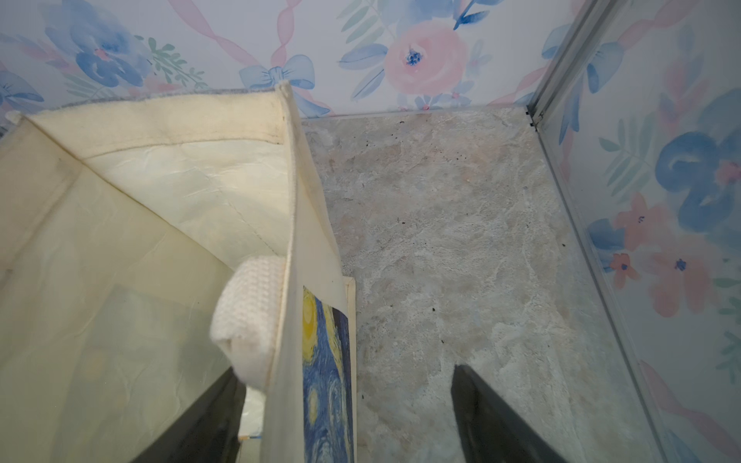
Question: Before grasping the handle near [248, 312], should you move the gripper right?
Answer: no

